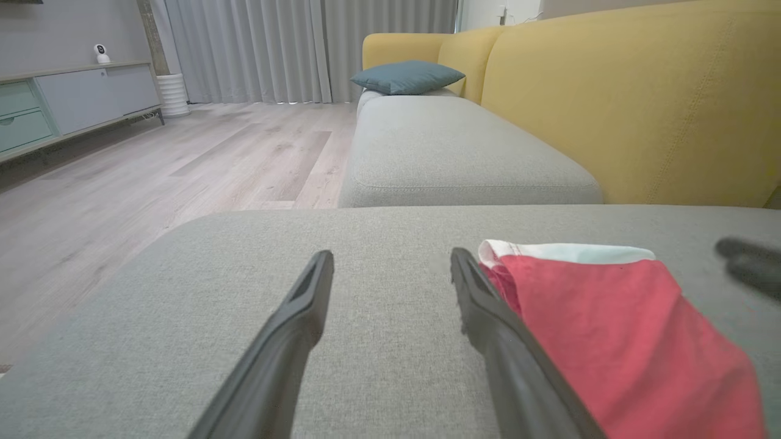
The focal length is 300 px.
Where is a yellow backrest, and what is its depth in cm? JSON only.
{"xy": [641, 86], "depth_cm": 56.9}
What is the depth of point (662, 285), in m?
0.197
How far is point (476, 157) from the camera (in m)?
0.656
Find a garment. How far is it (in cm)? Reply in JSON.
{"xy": [660, 375], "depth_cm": 15.4}
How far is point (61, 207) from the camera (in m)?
1.214
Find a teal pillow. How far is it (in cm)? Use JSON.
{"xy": [410, 77], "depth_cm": 153.8}
